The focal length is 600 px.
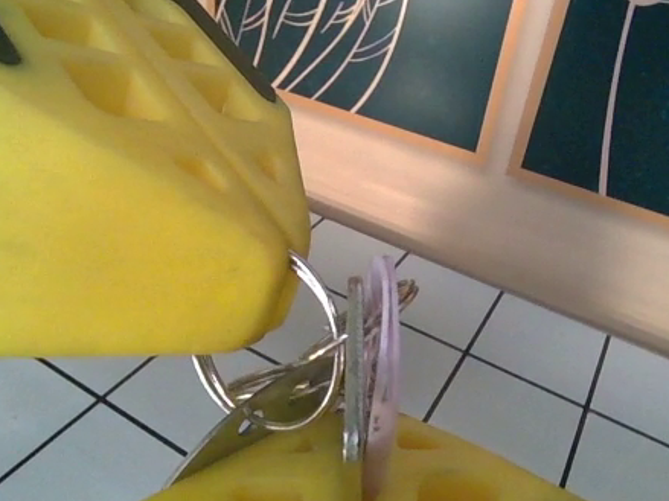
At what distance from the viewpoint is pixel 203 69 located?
0.088 m

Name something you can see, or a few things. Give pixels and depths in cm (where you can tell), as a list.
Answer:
- keyring (258, 382)
- key (375, 367): 7.0 cm

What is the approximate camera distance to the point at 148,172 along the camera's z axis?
2.43 inches

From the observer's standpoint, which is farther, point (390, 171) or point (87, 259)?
point (390, 171)

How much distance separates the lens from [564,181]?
1.707 ft

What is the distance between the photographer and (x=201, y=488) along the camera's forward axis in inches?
2.75

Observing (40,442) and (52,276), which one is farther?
(40,442)

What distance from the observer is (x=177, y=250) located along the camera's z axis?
66mm

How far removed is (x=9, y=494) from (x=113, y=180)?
1.257ft

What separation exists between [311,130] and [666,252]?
0.357 metres

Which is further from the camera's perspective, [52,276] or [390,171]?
[390,171]

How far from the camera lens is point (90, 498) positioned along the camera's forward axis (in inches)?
14.55

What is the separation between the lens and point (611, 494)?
403 mm

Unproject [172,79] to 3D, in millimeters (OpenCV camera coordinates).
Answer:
(-21, -23, 79)

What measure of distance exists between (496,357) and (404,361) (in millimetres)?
78

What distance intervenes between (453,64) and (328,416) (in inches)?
19.01

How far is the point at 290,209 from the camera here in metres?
0.075

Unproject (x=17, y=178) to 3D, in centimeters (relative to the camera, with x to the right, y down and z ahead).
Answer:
(-3.1, -0.7, 5.9)
